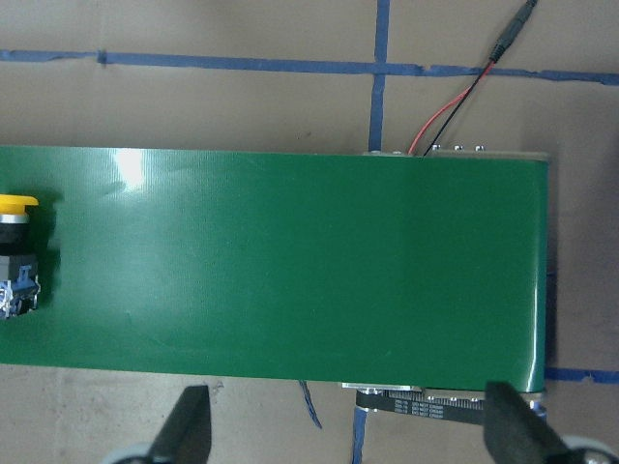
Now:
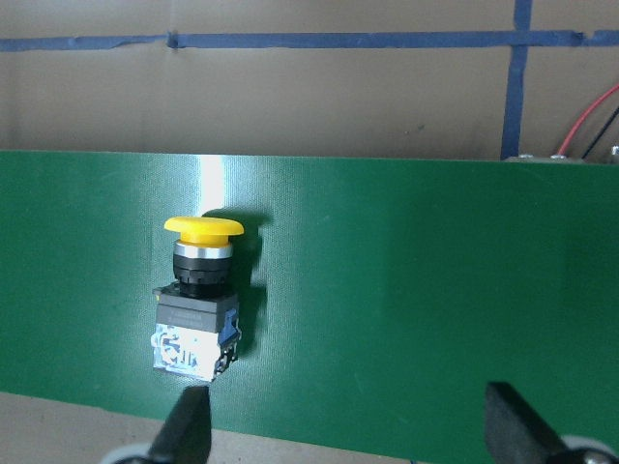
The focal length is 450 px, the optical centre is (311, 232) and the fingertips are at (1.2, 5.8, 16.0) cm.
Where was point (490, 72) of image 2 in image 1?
[359, 93]
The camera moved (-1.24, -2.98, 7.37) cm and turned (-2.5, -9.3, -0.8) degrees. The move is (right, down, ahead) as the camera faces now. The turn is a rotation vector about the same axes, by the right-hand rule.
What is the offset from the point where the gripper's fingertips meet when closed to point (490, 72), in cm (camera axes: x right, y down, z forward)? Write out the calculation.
In image 1: (359, 93)
Lens distortion: small
Corrected for the turn = (359, 93) rotated by (2.5, 9.3, 0.8) degrees = (438, 68)
Shift in x = 438 - 490 = -52 px
Pixels from centre = 438 - 311 = 127 px
Depth = (focal length * move right - pixels from centre * move ahead) / shift = (450 * (-1.24) - 127 * 7.37) / (-52) = (-558 - 935.99) / (-52) = -1493.99 / (-52) = 28.7 cm
Right of the camera = (x - centre x) * depth / focal length = (490 - 311) * 28.7 / 450 = 11.4 cm
Down from the camera = (y - centre y) * depth / focal length = (72 - 232) * 28.7 / 450 = -10.2 cm
From the fingertips = (right, down, depth) - fingertips = (11.4, -10.2, 28.7) - (1.2, 5.8, 16.0) = (10.2, -16.0, 12.7) cm
Between the fingers? no
